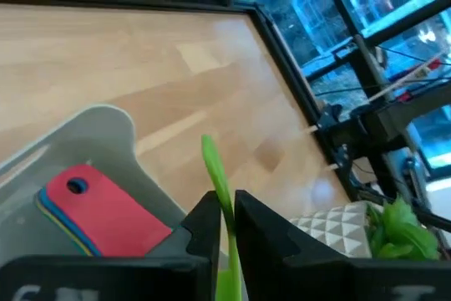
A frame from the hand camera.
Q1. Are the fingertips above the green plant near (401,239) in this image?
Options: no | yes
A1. yes

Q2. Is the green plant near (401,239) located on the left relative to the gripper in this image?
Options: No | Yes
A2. No

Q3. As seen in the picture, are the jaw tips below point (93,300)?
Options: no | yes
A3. no

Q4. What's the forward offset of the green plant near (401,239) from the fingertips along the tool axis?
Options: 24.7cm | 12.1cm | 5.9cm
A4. 12.1cm

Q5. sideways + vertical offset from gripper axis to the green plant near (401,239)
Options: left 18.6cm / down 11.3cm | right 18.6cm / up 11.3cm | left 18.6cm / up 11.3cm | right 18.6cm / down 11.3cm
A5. right 18.6cm / down 11.3cm

